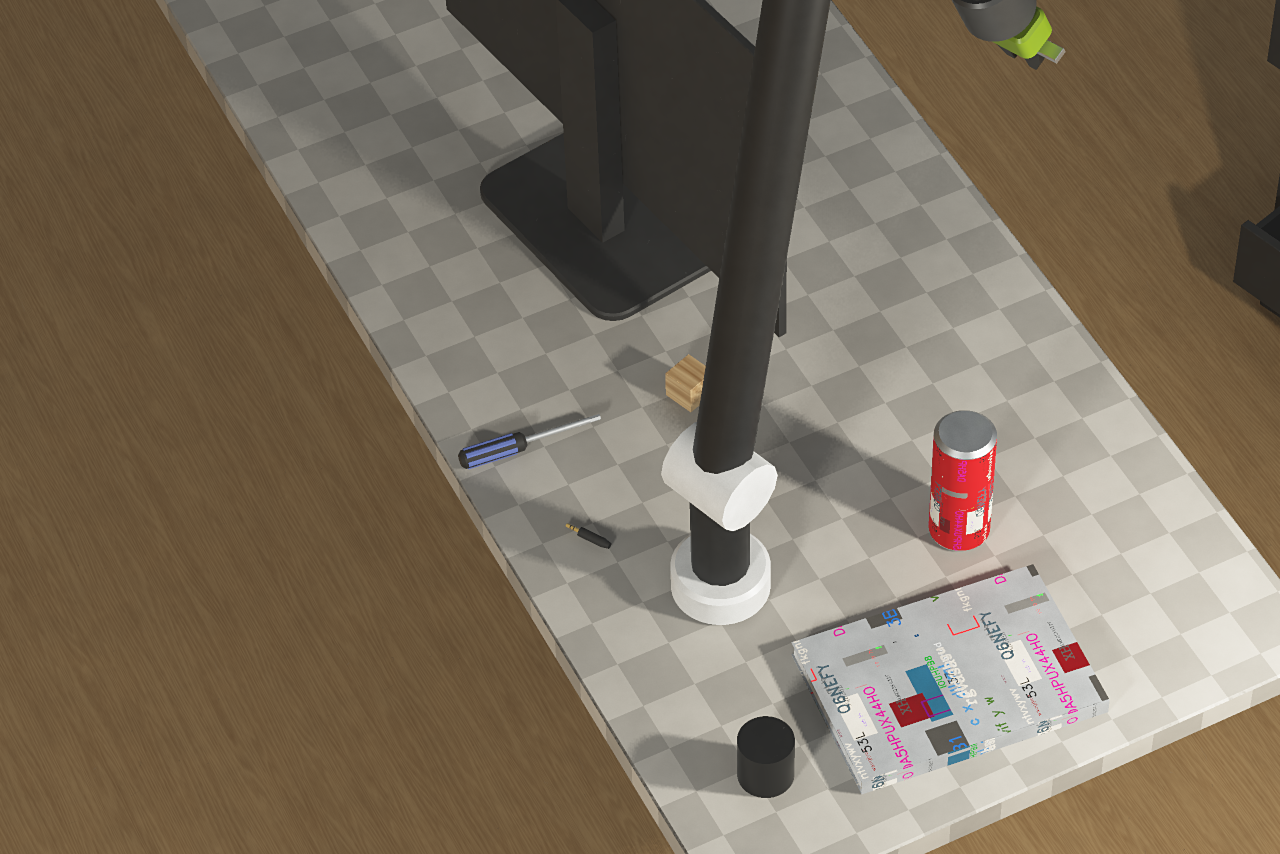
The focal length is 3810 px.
Input: What is the true 3D distance from the screwdriver at (509, 444) to the point at (858, 743)?
Output: 0.44 meters
Input: What is the true 3D distance from the plug at (590, 536) to the can at (962, 480)?
Output: 0.33 meters
Input: What is the true 3D distance from the monitor at (621, 141) to the point at (691, 372)?
Output: 0.22 meters
Input: What is the true 3D distance from the point at (1093, 357) to the point at (696, 271)?
Output: 0.37 meters
Input: What is the true 3D distance from the point at (693, 129) to the point at (749, 32)?
Output: 0.43 meters
Input: i need the depth for the can at (962, 480)
Output: 3.20 meters
Input: How far from the camera would you say the screwdriver at (509, 444) is?
Output: 3.34 meters
